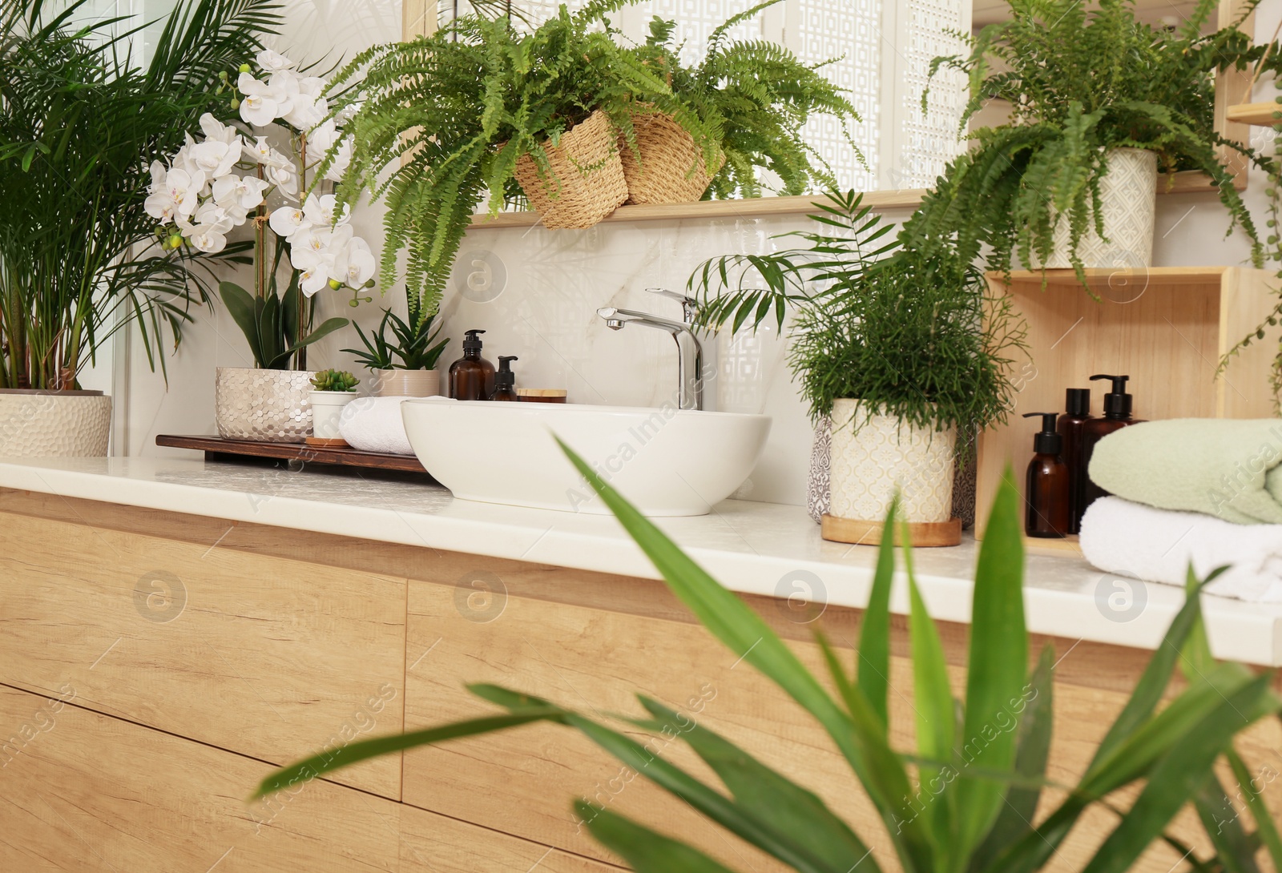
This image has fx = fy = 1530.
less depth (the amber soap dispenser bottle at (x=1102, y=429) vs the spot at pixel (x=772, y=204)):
amber soap dispenser bottle at (x=1102, y=429)
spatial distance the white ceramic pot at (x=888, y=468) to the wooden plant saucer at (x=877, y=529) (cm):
6.8
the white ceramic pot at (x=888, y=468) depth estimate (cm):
166.3
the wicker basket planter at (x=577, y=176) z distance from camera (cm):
212.1
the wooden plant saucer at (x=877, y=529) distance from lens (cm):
165.5
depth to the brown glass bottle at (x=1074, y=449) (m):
1.710
